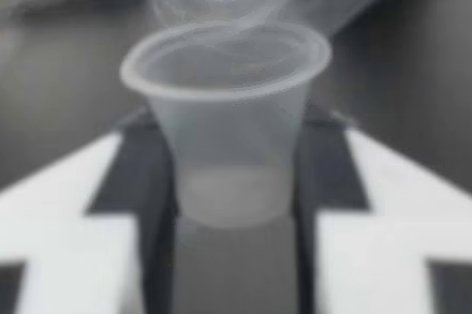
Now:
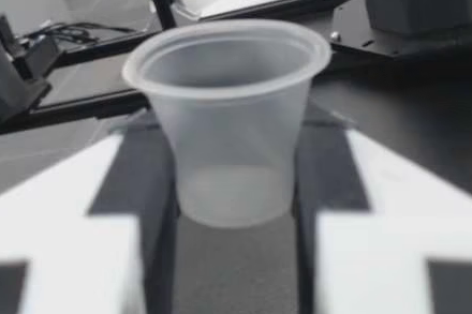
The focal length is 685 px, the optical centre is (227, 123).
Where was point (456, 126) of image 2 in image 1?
[364, 21]
